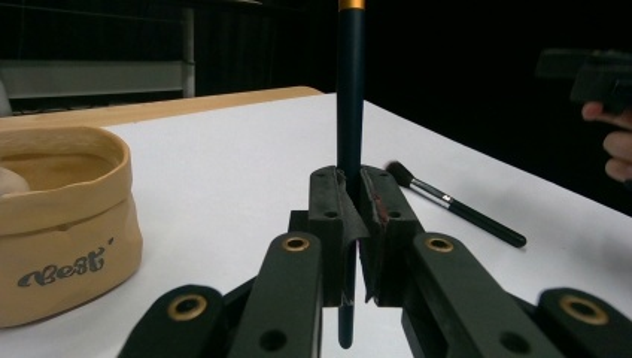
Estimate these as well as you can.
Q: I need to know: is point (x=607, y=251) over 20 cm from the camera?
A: Yes
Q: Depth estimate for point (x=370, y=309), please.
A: 21.1 cm
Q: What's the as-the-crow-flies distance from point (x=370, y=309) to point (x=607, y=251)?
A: 28.7 cm
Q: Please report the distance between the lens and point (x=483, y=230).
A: 31.4 cm
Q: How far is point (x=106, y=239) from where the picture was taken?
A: 16.5 cm
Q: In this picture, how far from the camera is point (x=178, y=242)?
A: 22.7 cm
